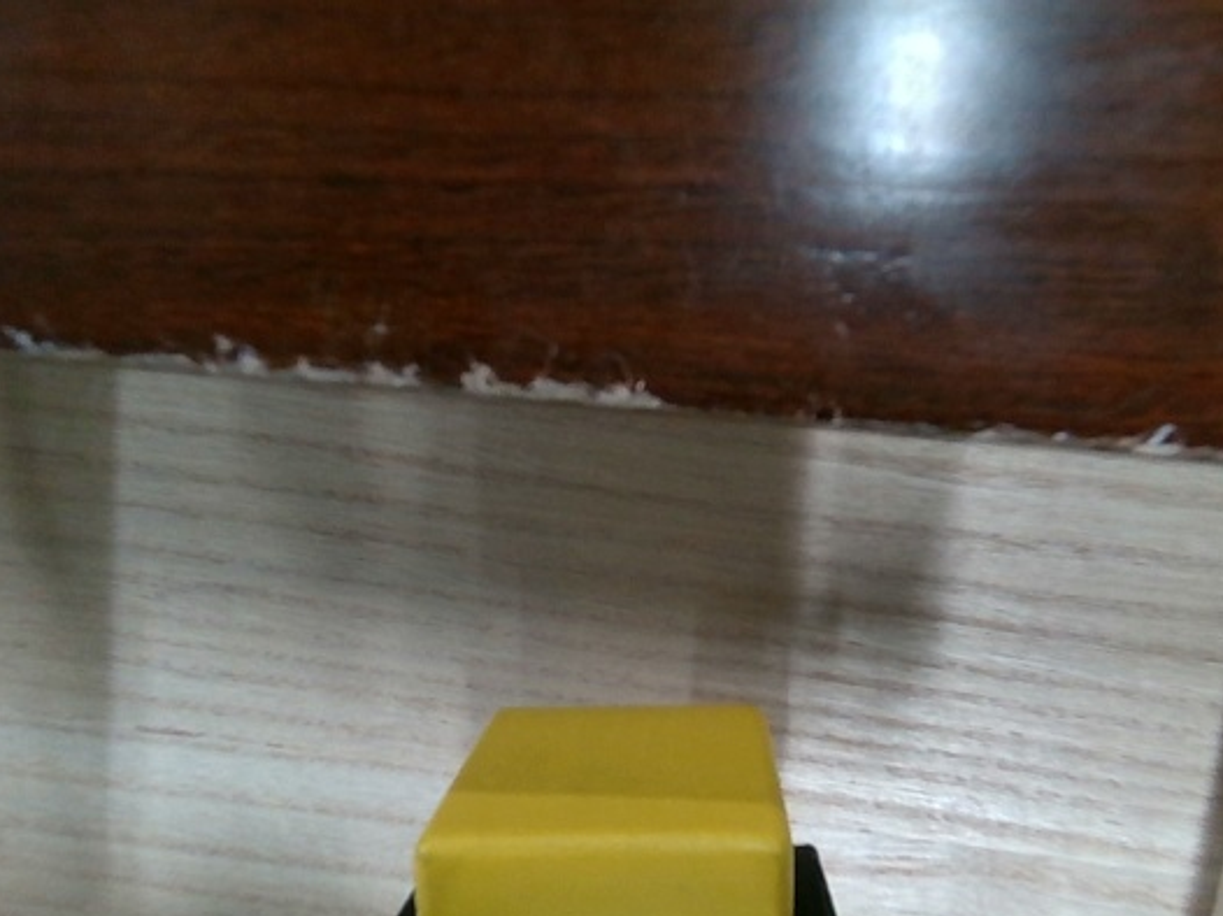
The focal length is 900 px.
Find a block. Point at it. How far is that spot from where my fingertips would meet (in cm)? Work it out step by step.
Where the fingertips would meet: at (625, 889), depth: about 16.4 cm
Block: at (603, 859), depth: about 11.6 cm
Ahead = object depth - fingertip depth = 11.6 - 16.4 = -4.8 cm
Right of the fingertips: about 0.0 cm
Down from the fingertips: about -2.1 cm
Straight-line distance = sqrt(ahead^2 + right^2 + down^2) = sqrt((-4.8)^2 + 0.0^2 + (-2.1)^2) = 5.2 cm
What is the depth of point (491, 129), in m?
0.091
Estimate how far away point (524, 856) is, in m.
0.117
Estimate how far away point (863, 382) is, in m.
0.091
